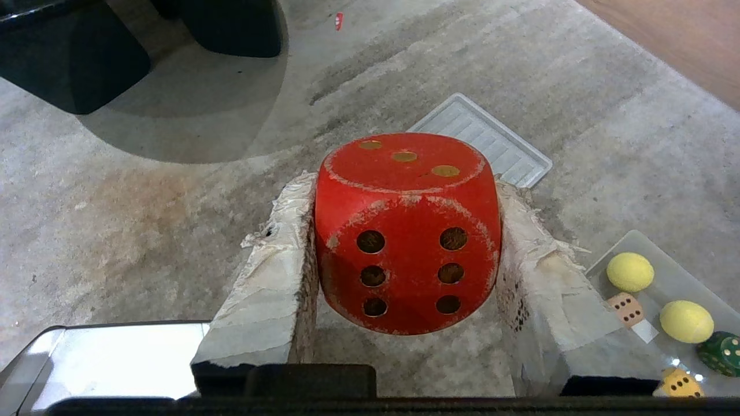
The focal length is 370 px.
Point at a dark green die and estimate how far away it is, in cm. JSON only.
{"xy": [720, 352], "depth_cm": 54.5}
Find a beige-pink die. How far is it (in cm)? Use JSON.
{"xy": [625, 307], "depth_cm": 57.3}
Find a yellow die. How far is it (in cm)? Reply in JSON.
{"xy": [679, 383], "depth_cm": 52.9}
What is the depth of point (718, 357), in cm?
54.5
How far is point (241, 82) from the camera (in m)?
0.917
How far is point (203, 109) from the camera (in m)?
0.895
